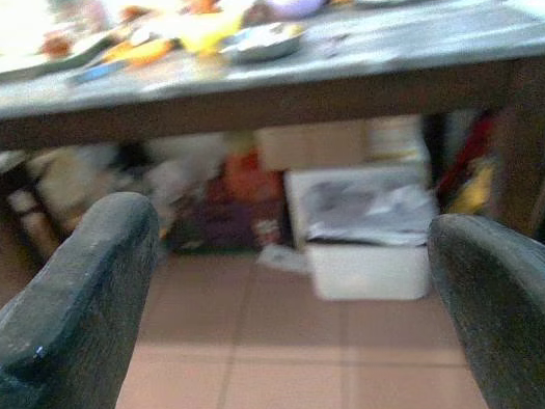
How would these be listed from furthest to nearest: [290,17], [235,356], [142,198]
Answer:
1. [235,356]
2. [290,17]
3. [142,198]

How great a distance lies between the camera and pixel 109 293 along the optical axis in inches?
2.76

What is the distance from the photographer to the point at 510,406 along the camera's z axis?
0.238 feet

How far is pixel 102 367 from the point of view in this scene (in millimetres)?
69

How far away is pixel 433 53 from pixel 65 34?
2.438 feet

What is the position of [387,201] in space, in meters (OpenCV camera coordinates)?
(0.287, -0.008, 1.054)

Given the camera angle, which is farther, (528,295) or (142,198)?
(142,198)

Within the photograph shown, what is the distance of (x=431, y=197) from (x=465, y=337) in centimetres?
100.0

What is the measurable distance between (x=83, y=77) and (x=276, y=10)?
443 millimetres

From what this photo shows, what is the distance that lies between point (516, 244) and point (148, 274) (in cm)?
7.6

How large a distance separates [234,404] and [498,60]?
865 mm

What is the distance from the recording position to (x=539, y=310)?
65 mm

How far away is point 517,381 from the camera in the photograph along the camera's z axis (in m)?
0.070

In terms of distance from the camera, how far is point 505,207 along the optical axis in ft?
2.307

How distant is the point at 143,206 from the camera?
0.093 m

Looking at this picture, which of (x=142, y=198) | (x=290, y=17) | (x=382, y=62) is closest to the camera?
(x=142, y=198)

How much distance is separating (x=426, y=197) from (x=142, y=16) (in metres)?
0.791

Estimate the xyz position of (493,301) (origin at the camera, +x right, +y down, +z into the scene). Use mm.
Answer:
(40, 18, 77)

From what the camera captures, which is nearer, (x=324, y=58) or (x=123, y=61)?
(x=324, y=58)

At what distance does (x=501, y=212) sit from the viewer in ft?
2.326

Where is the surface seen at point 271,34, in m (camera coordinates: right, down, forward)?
(-0.002, -0.299, 0.732)

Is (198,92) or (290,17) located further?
(290,17)

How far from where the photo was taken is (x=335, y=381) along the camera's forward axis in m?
0.982
